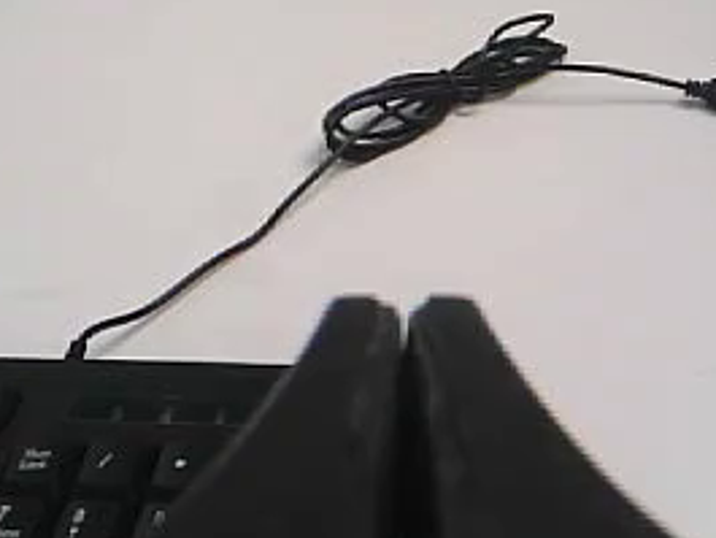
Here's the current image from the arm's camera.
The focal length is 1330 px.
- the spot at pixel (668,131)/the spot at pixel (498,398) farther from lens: the spot at pixel (668,131)
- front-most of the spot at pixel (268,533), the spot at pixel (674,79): the spot at pixel (268,533)
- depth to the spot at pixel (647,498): 14.1 in
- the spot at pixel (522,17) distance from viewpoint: 21.9 in
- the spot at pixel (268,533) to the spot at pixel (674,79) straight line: 18.7 in
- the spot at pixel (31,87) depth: 22.0 in
